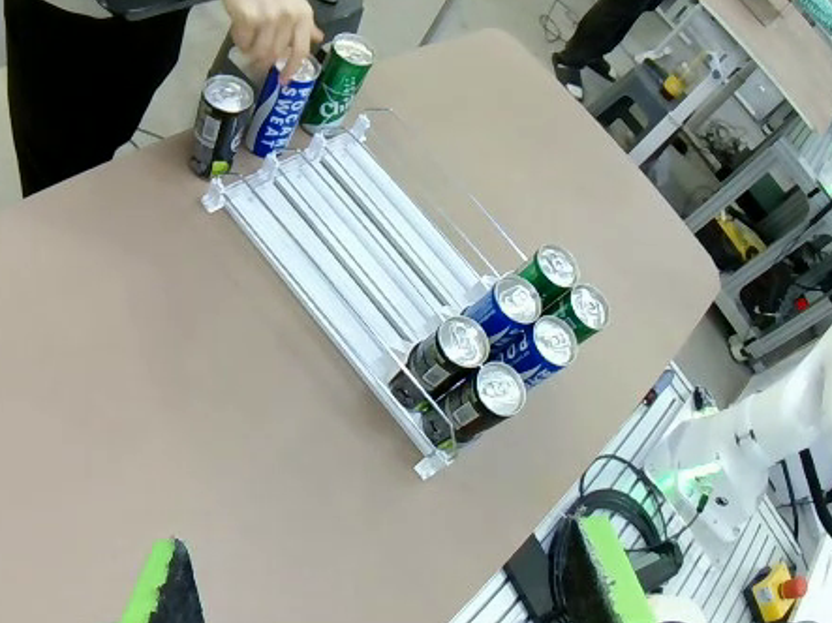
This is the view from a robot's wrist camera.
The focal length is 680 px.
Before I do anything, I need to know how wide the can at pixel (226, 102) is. 49 millimeters.
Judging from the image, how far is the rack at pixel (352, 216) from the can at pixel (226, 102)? 206 millimeters.
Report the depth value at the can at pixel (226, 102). 648 millimeters.
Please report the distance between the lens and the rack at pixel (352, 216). 776 millimeters.
